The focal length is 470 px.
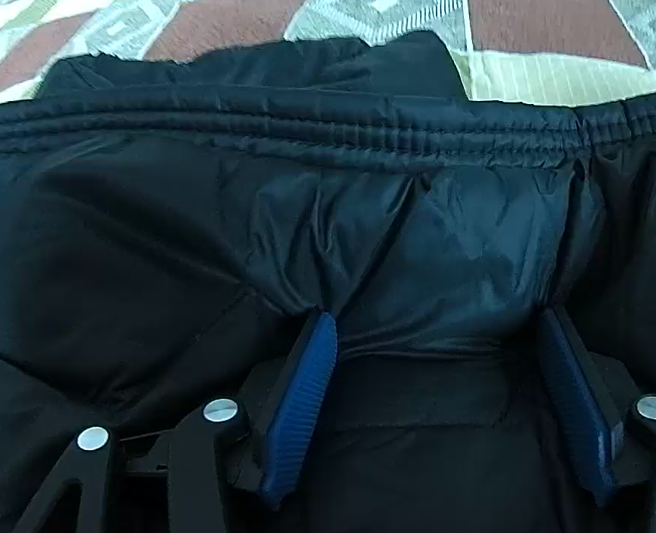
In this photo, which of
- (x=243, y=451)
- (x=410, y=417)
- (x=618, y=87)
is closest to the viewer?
(x=243, y=451)

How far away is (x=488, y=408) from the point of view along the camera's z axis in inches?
3.91

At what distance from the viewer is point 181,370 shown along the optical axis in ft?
0.339

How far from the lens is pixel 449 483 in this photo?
0.089m

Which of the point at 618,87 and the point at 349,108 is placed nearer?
the point at 349,108

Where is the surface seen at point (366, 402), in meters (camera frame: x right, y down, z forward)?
(0.008, 0.032, 0.106)

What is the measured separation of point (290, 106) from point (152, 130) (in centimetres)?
4.6

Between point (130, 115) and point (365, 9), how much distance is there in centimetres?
16.8

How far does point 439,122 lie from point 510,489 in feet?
0.294

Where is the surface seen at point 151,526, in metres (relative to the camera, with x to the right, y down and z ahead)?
(-0.032, 0.044, 0.066)

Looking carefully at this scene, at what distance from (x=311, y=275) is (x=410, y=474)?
5.1 cm

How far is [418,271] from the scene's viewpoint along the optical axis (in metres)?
0.108

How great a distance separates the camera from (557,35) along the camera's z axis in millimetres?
201

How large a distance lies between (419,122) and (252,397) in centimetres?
7.6

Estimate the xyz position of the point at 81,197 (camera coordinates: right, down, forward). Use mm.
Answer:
(-69, -16, 113)

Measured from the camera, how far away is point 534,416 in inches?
3.71

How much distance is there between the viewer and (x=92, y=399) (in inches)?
4.09

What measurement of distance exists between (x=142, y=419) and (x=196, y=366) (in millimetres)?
19

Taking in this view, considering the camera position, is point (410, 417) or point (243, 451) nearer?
point (243, 451)

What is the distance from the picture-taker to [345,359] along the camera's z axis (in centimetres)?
11.4

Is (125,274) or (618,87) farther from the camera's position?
(618,87)

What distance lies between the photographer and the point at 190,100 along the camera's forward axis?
0.412ft

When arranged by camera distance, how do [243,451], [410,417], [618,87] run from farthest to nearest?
[618,87], [410,417], [243,451]
